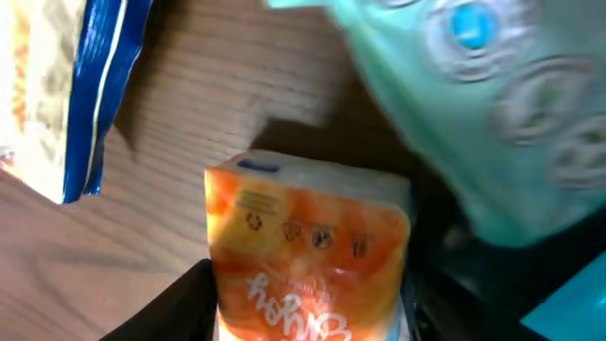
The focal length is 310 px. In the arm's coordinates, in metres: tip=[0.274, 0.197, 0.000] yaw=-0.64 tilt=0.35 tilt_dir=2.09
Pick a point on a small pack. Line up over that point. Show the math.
Small pack: pixel (308, 256)
Spot straight below the gripper: (299, 282)
Offset right in the picture ≈ 0.007 m
Offset up in the picture ≈ 0.020 m
Picture right, in the arm's axes = (cos(yaw), sin(yaw)) = (cos(-0.64), sin(-0.64)) = (0.802, -0.597)
Picture up, in the arm's axes = (-sin(yaw), cos(yaw)) = (0.597, 0.802)
Move = offset right * picture right + offset up * picture up = 0.007 * (0.802, -0.597) + 0.020 * (0.597, 0.802) = (0.018, 0.012) m
Target = tip + move = (0.274, 0.197) + (0.018, 0.012) = (0.292, 0.209) m
Distance to move = sqrt(0.018^2 + 0.012^2) = 0.022 m
Lined up before moving (within 0.02 m)? 0.022 >= 0.02, so no
